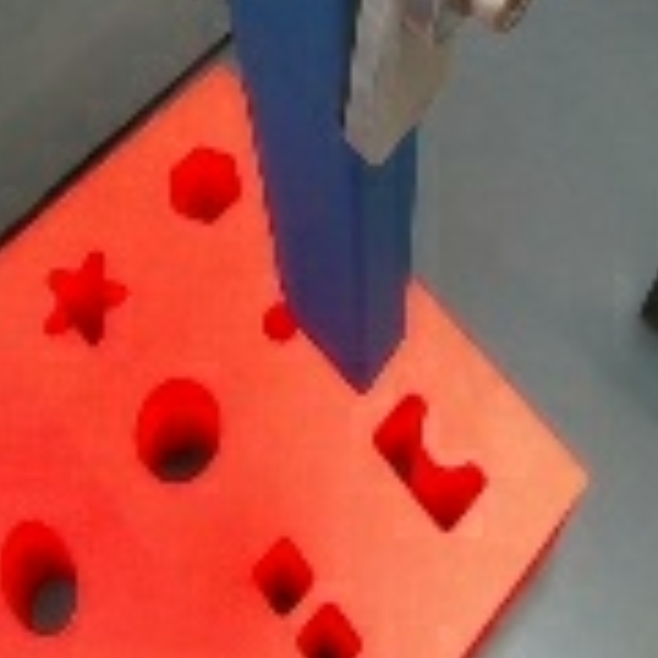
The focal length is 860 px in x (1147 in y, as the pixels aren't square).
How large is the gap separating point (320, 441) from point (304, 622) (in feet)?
0.18

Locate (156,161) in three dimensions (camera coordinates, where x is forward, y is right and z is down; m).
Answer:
(0.399, -0.082, -0.059)

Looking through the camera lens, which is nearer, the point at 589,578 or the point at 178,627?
the point at 178,627

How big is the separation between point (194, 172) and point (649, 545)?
0.24 m

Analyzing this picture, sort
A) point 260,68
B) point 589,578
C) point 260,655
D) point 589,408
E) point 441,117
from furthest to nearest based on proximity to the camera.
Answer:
point 441,117 > point 589,408 > point 589,578 > point 260,655 > point 260,68

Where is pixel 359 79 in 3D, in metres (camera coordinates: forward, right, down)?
(0.135, 0.005, -0.030)

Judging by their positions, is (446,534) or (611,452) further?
(611,452)

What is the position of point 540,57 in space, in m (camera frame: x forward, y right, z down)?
(0.508, 0.124, -0.120)

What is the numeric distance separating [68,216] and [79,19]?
0.10 m

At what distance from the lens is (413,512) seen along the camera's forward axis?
0.34 metres

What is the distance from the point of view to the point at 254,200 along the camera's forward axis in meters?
0.39

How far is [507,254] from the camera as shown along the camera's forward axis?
45.3 cm

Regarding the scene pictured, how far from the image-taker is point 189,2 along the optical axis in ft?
1.58

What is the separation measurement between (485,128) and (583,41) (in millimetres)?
84

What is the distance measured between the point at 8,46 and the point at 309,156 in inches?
12.05

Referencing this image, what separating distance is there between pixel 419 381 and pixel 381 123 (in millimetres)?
233

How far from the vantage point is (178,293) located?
376 mm

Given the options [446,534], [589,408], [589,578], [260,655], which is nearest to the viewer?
[260,655]

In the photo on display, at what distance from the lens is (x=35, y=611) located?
0.36 meters

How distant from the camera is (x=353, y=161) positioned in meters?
0.17

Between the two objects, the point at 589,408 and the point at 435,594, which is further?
the point at 589,408

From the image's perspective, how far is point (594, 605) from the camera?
1.270ft

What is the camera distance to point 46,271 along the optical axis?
377 millimetres
